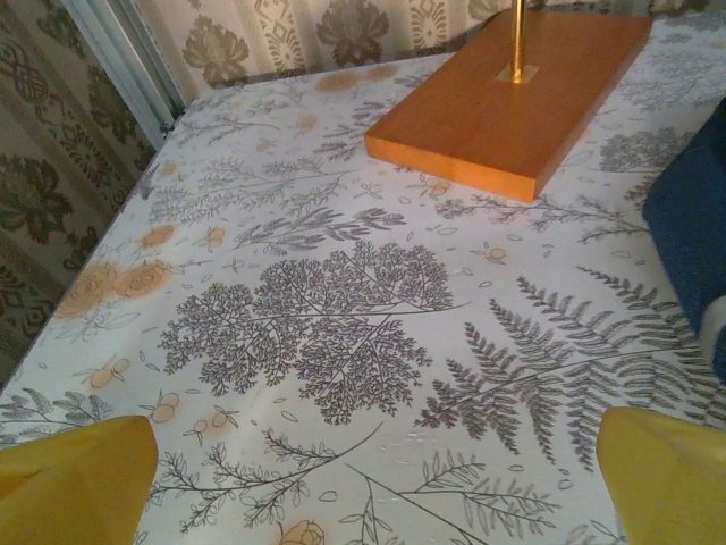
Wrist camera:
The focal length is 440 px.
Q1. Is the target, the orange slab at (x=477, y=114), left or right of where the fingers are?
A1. right

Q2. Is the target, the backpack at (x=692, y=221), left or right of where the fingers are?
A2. right

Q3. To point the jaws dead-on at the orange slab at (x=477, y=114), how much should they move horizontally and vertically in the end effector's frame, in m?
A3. right: 0.07 metres / up: 0.04 metres

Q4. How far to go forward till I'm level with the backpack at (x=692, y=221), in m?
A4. 0.10 metres

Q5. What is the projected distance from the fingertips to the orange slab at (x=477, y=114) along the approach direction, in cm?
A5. 24 centimetres

